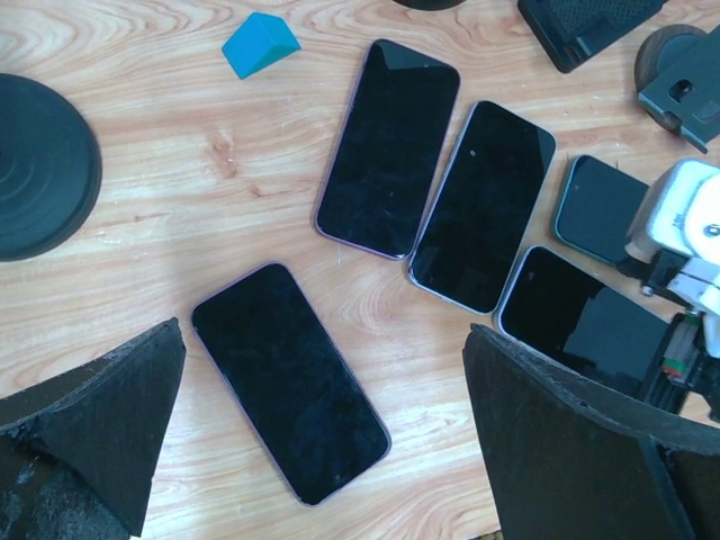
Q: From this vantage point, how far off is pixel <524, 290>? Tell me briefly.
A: The depth of pixel <524, 290> is 35.3 cm.
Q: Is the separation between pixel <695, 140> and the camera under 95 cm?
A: yes
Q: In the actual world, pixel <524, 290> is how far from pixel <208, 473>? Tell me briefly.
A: As the crow flies, pixel <524, 290> to pixel <208, 473> is 24.5 cm.
